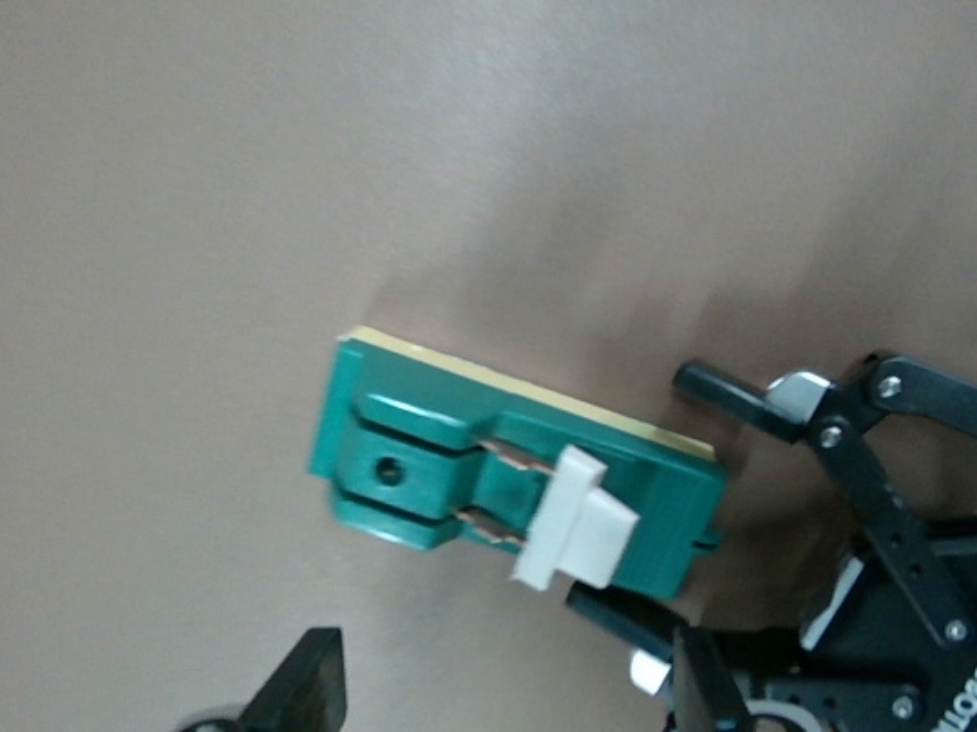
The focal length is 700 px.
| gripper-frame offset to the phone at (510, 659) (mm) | not in the image |
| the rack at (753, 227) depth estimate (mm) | no rack visible |
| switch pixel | (512, 459) |
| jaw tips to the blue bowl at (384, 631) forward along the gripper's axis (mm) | blue bowl not found |
